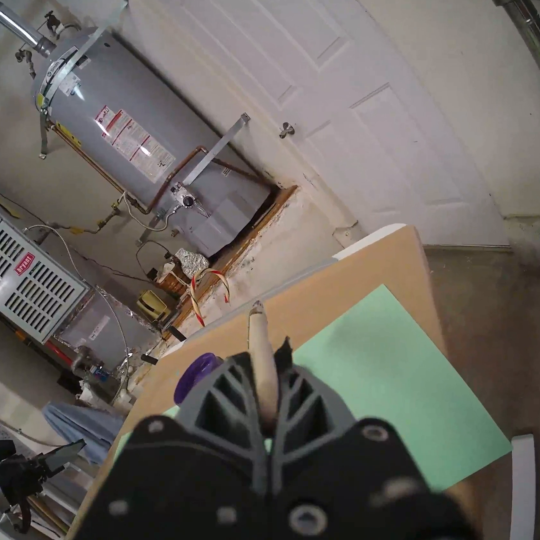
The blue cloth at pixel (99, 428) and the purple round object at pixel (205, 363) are 116.4 centimetres apart.
